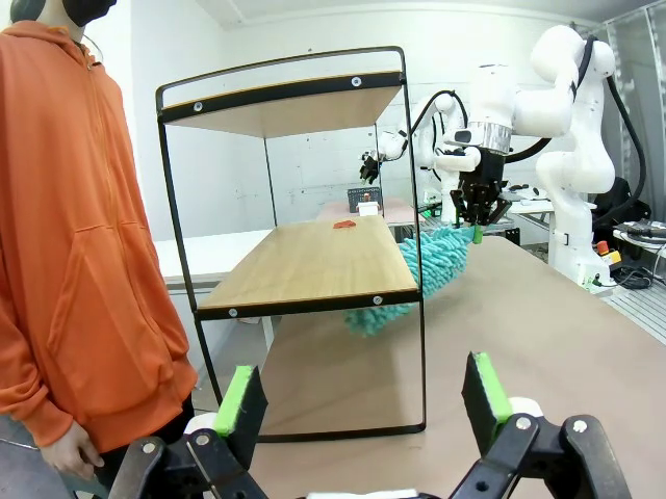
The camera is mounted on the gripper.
depth of the point at (244,172) (inches) = 138.0
lens-to-point at (133,126) distance (inches) = 66.4
far object the point at (146,153) vs the point at (260,104) = point at (146,153)
deeper of the point at (454,330) and the point at (355,396) = point at (454,330)
